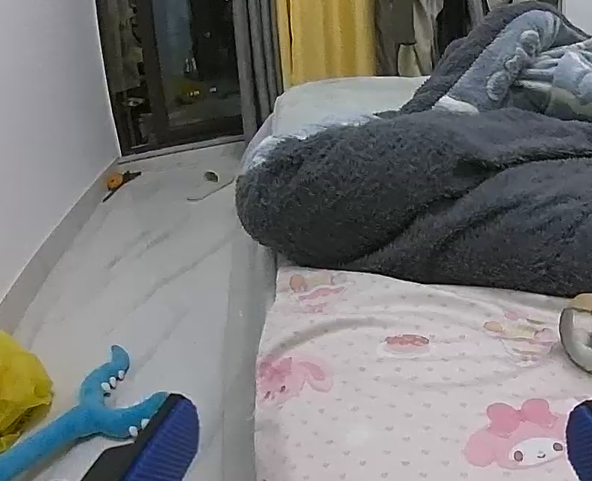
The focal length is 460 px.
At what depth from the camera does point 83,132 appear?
1.90 m

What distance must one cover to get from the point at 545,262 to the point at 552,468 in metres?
0.17

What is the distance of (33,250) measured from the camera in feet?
4.62

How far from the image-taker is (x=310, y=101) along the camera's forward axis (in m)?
1.08

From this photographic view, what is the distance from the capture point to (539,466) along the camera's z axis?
19.2 cm

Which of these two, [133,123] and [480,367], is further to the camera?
[133,123]

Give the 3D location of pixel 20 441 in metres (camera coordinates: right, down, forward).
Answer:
(-0.613, 0.404, 0.798)

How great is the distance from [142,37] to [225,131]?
683 millimetres

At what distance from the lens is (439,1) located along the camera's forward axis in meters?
1.64

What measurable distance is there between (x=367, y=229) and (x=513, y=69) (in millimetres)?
398

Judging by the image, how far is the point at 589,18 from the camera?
1.90 m

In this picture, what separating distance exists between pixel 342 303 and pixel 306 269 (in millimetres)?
57

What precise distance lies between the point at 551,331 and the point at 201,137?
225.8 centimetres

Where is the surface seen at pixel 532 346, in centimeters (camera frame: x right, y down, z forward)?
(15.8, 7.1, 27.7)

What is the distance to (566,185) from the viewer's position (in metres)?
0.34

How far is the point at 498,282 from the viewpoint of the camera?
33.2 cm

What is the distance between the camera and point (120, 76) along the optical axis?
2231mm

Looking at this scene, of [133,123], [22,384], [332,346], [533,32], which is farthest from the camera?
[133,123]

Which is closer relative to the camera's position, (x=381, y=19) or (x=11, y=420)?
(x=11, y=420)

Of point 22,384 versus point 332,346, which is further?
point 22,384

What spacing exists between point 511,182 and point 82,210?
5.959ft

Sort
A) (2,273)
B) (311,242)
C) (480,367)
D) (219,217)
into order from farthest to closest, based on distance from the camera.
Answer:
(219,217), (2,273), (311,242), (480,367)

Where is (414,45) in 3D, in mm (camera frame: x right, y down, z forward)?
(459, -815, 1752)
